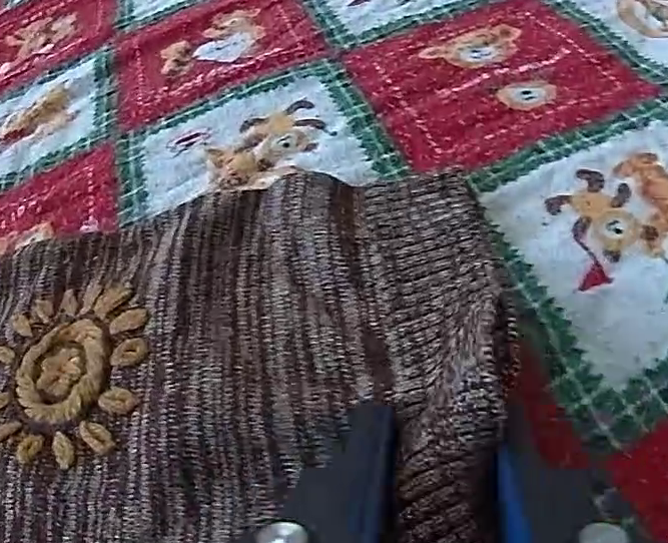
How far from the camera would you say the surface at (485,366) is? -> Seen from the camera, the surface at (485,366) lies at a depth of 0.121 m.
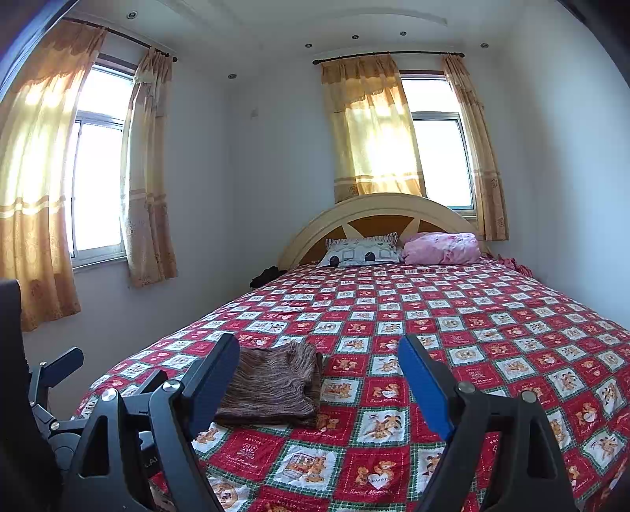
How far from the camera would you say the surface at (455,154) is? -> Seen from the camera, the surface at (455,154) lies at a depth of 1.711 m.
